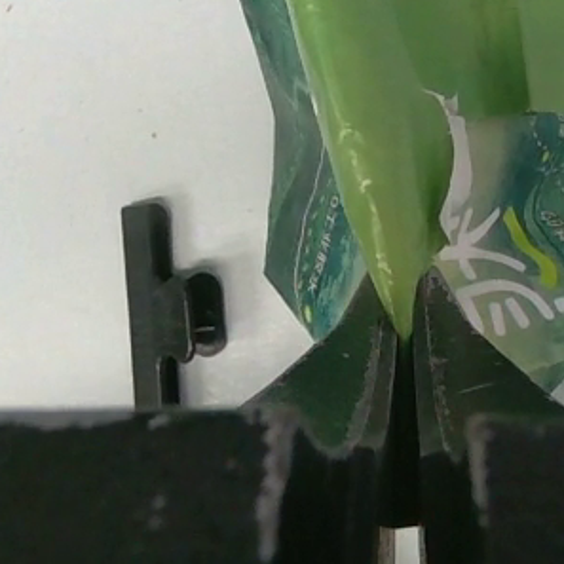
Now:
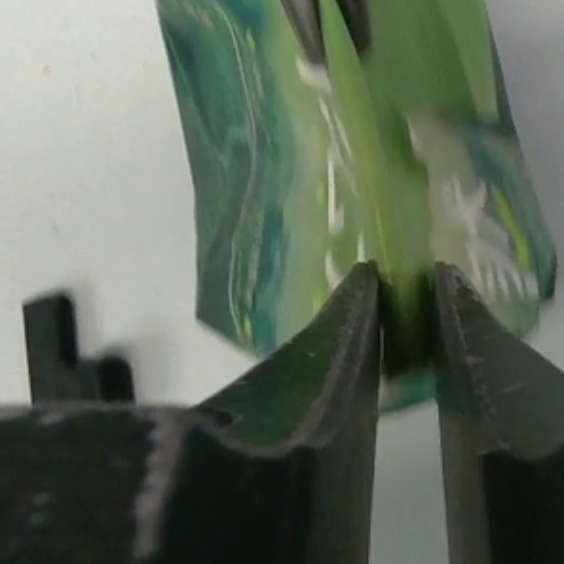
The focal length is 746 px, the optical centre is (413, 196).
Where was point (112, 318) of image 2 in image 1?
[205, 232]
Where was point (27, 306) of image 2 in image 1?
[125, 211]
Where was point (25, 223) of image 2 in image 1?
[125, 125]
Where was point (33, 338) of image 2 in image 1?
[130, 244]
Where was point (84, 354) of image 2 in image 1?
[178, 267]
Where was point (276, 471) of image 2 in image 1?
on the gripper
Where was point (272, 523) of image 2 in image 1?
on the gripper
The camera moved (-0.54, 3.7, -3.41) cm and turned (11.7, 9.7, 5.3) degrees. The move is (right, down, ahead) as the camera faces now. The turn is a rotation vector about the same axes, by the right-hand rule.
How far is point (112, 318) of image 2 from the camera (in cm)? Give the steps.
Same point in image 1: (205, 232)
Lens distortion: small
Corrected for the turn = (205, 232) rotated by (-11.7, -9.7, -5.3) degrees = (62, 424)
Shift in y = 424 − 318 = 106 px
Pixels from centre = 424 − 196 = 228 px
Depth = (focal length × move down − pixels from centre × move ahead) ÷ shift = (746 × 3.7 − 228 × (-3.41)) ÷ 106 = (2760.2 − (-777.48)) ÷ 106 = 3537.68 ÷ 106 = 33.4 cm
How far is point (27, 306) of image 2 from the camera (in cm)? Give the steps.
Same point in image 1: (125, 211)
Lens distortion: small
Corrected for the turn = (125, 211) rotated by (-11.7, -9.7, -5.3) degrees = (-33, 411)
Shift in y = 411 − 306 = 105 px
Pixels from centre = 411 − 196 = 215 px
Depth = (focal length × move down − pixels from centre × move ahead) ÷ shift = (746 × 3.7 − 215 × (-3.41)) ÷ 105 = (2760.2 − (-733.15)) ÷ 105 = 3493.35 ÷ 105 = 33.3 cm
